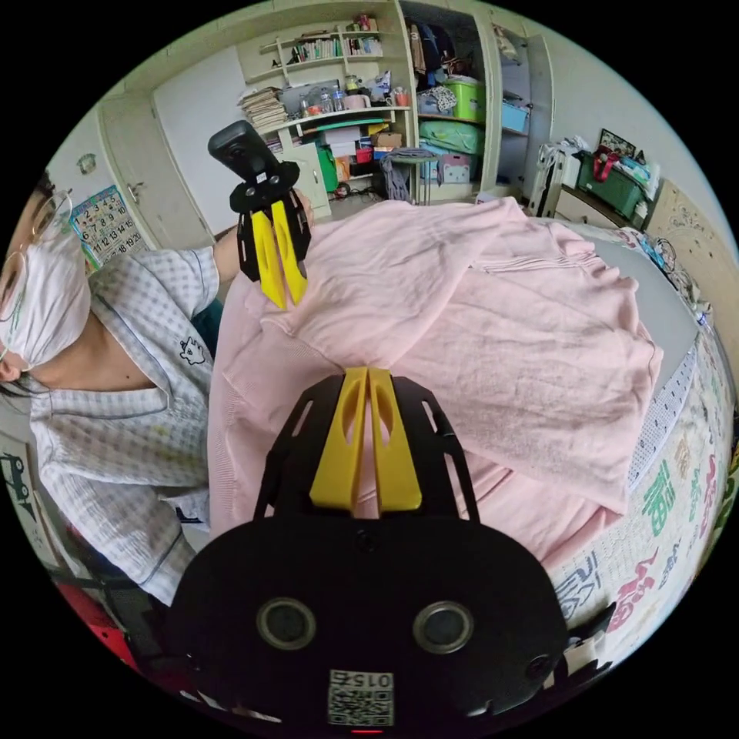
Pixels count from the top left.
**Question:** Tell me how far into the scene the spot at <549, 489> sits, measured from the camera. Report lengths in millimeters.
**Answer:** About 142 mm.

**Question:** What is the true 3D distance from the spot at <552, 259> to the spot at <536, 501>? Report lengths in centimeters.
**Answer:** About 44.8 cm.

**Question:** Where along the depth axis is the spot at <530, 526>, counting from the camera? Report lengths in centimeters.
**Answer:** About 13.2 cm.

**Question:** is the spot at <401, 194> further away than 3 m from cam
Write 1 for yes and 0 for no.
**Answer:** 0

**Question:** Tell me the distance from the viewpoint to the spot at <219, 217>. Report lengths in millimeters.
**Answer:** About 1741 mm.

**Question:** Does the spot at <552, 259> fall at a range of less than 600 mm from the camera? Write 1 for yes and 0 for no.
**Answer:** 1

